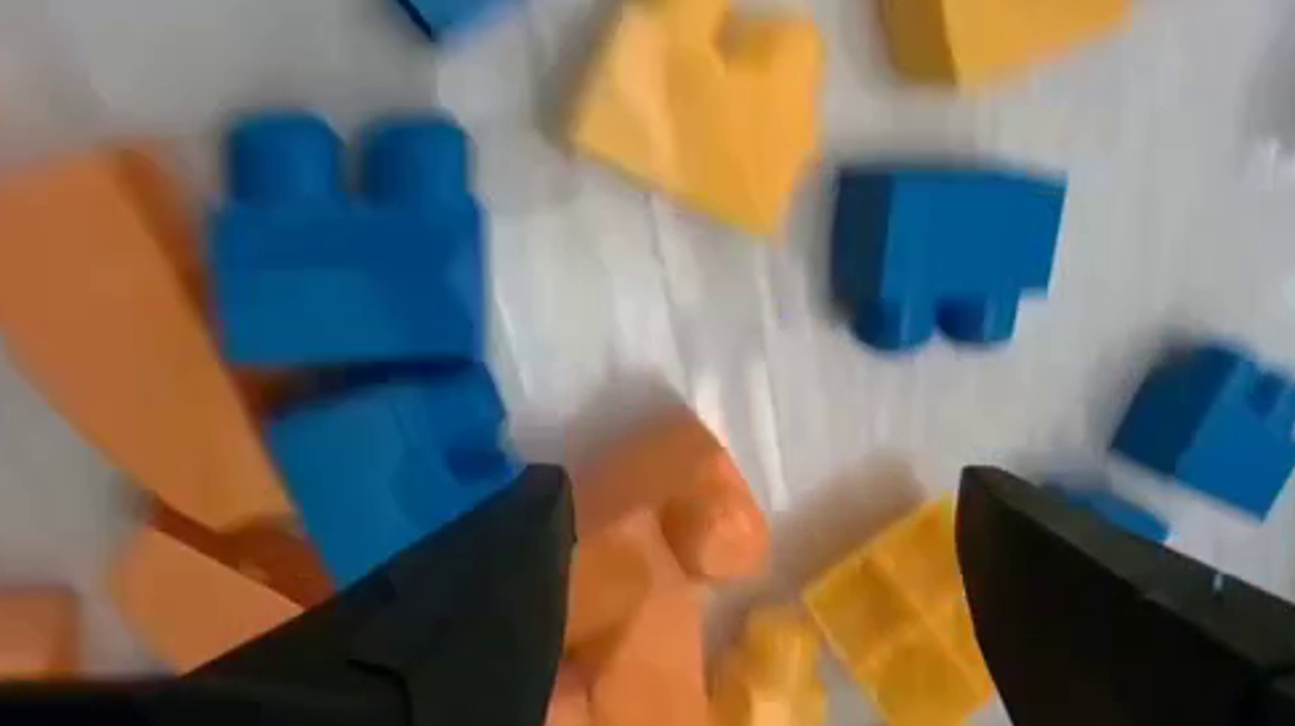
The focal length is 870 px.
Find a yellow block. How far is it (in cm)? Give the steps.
Location: (700, 86)
Edge pixels: (600, 34), (816, 143)
Apparent size = √((816 - 600)² + (143 - 34)²) = 242 px
Actual size ≈ 6.6 cm
Depth = focal length · actual size / apparent size = 870 · 6.6 / 242 = 23.7 cm
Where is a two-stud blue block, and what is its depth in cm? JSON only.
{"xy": [347, 240], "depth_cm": 21.1}
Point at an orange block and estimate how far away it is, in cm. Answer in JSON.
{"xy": [647, 546], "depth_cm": 25.9}
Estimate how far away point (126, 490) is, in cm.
23.9
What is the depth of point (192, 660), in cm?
23.8
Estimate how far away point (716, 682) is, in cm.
30.8
